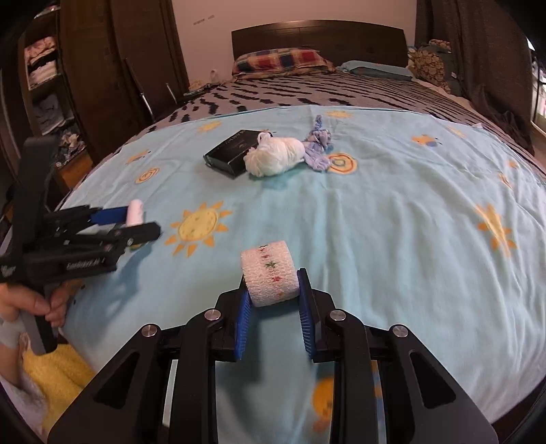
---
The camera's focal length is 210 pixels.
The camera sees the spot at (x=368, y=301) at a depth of 4 inches.
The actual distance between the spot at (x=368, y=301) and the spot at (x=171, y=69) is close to 84 inches.
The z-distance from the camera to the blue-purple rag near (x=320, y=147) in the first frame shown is 10 inches.
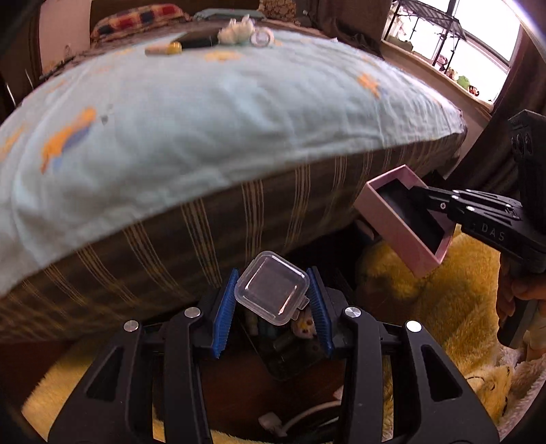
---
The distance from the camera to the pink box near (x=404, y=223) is 5 inches.
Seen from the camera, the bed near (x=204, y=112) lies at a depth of 4 inches.
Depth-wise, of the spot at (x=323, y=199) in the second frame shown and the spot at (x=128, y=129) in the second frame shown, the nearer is the spot at (x=128, y=129) in the second frame shown.
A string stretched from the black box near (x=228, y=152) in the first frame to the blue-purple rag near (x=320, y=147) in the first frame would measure 4 inches.
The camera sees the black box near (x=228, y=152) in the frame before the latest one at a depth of 10 inches.
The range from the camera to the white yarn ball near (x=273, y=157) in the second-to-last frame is 7 inches.
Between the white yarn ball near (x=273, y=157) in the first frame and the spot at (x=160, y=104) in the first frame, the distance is 65 inches.
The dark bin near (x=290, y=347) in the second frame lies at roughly 17 inches from the camera.
